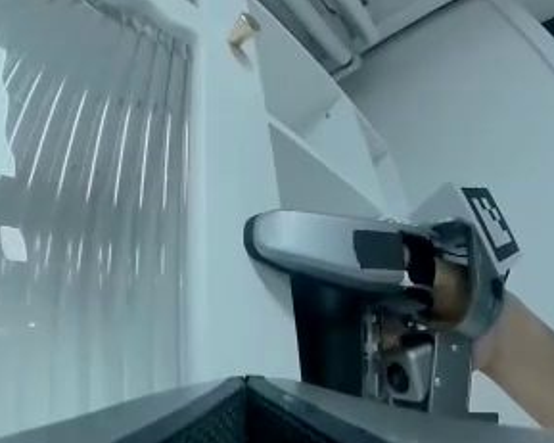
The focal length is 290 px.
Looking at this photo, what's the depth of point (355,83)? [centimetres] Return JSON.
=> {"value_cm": 135.7}
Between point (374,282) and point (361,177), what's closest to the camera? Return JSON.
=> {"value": "point (374,282)"}
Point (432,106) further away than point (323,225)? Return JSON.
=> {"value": true}
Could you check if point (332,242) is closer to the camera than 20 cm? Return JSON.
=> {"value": true}
